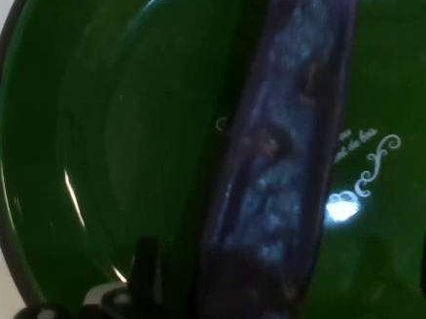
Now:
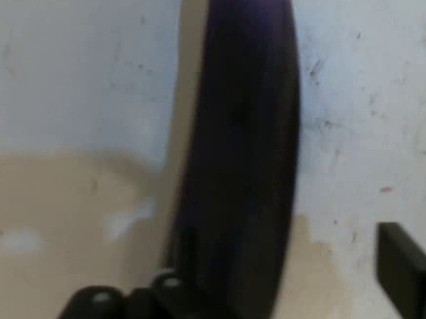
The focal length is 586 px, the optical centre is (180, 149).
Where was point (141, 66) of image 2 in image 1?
out of view
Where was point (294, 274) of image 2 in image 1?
out of view
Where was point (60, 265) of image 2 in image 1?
out of view
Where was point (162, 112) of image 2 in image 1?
out of view
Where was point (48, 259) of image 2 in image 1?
out of view
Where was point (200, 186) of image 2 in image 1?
out of view
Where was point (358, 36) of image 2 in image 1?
out of view
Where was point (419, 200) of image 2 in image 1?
out of view
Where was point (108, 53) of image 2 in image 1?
out of view
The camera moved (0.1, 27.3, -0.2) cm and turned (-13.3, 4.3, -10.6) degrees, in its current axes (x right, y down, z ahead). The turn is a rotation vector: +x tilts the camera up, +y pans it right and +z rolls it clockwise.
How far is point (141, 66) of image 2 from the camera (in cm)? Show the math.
In image 1: out of view, so can't triangulate
Depth by eye ≈ 24.6 cm
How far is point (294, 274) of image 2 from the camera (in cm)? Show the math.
In image 1: out of view, so can't triangulate
Depth by eye ≈ 25.6 cm
